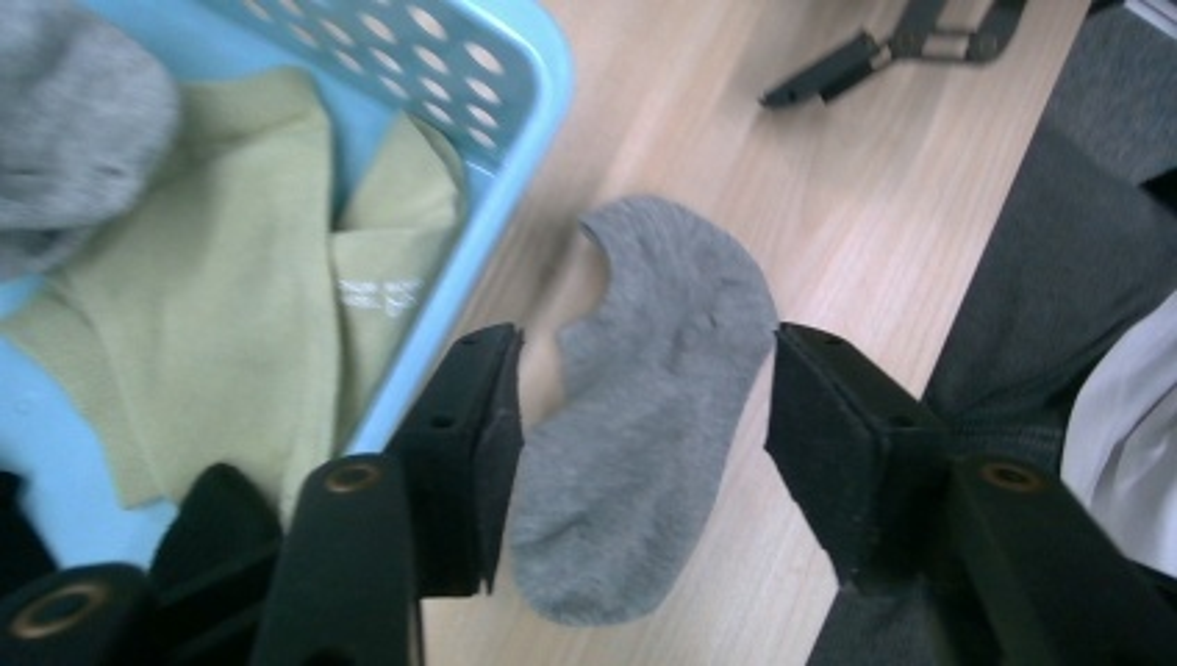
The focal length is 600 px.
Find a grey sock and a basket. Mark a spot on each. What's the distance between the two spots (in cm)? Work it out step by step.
Grey sock: pixel (623, 462), depth ≈ 20.7 cm
Basket: pixel (459, 62), depth ≈ 14.7 cm
Gap across the image ≈ 11.9 cm
Depth gap = 20.7 - 14.7 = 6.0 cm
Total distance = √(gap across the image² + depth gap²) = √(11.9² + 6.0²) = 13.3 cm
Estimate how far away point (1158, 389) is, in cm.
32.4
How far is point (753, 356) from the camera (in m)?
0.22
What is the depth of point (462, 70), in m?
0.15
